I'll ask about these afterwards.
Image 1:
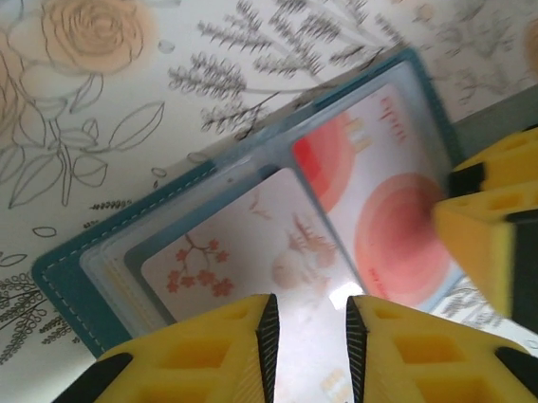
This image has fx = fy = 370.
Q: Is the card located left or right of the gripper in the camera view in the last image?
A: right
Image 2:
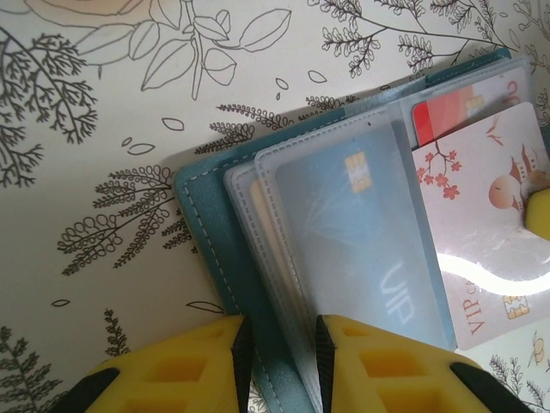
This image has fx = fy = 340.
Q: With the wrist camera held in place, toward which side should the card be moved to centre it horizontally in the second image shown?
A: left
